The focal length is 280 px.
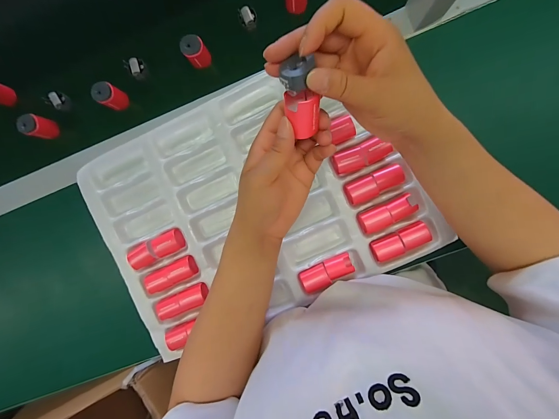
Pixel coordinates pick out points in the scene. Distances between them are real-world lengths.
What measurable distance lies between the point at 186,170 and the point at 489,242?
0.402 m

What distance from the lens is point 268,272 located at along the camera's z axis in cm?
30.2

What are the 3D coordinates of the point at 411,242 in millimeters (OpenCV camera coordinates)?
(172, 43, 362)

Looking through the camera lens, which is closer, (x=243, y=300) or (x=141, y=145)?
(x=243, y=300)

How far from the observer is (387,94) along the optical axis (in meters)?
0.222

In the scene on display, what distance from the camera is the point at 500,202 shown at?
0.970 ft

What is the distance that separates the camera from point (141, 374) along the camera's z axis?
41.0 centimetres

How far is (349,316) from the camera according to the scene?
0.839 feet

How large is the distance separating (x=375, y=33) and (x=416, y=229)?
251mm

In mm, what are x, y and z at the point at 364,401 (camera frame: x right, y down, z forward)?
(60, 136, 196)

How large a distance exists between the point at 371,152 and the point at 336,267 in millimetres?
159

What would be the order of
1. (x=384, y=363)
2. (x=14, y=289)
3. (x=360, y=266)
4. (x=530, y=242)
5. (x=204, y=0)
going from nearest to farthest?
(x=384, y=363)
(x=530, y=242)
(x=360, y=266)
(x=14, y=289)
(x=204, y=0)

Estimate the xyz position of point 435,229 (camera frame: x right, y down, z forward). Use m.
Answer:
(0.211, 0.028, 0.372)

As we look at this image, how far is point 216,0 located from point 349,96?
534mm

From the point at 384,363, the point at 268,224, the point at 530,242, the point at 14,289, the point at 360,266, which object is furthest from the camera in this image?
the point at 14,289

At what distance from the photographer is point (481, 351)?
0.650ft

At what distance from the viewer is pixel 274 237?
286mm

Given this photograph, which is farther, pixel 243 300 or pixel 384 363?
pixel 243 300

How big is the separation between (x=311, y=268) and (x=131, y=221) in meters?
0.283

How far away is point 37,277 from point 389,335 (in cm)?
61.8

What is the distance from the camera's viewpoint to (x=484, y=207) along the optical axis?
1.005ft

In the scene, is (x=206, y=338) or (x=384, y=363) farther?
(x=206, y=338)

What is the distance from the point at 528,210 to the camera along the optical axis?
287 mm
